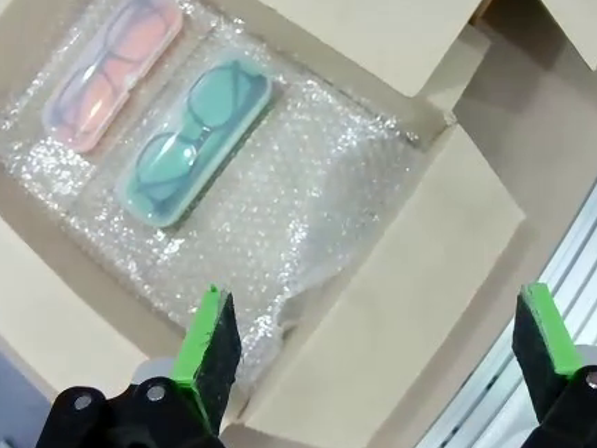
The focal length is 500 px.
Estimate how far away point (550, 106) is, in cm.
44.8
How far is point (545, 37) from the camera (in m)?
0.460
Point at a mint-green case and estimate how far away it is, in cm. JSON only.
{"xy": [228, 98], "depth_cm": 39.4}
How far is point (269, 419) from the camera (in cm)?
29.0
